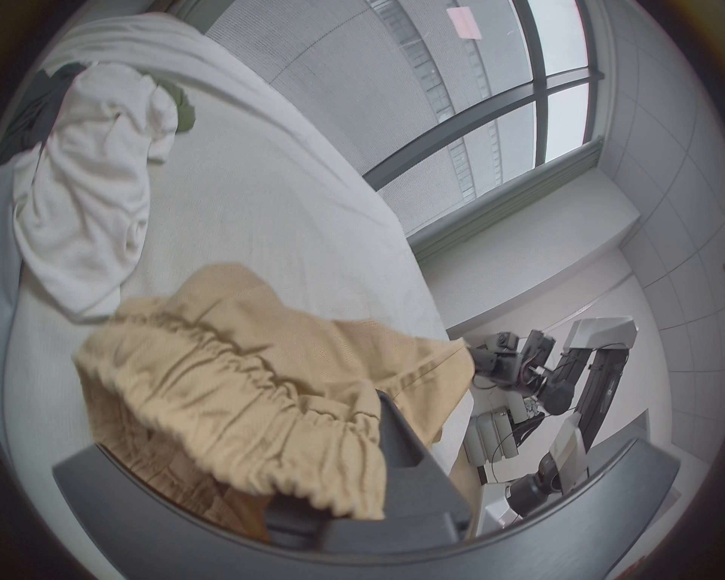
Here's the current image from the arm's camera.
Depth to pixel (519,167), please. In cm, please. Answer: It's about 133.5 cm away.
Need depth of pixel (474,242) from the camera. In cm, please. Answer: 189.0 cm or so.
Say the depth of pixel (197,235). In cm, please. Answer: 15.2 cm or so.
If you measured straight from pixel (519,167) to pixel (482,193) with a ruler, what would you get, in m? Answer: They're about 0.476 m apart.
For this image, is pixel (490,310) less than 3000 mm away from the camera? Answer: Yes.
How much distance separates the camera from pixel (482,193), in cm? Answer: That's 154.9 cm.
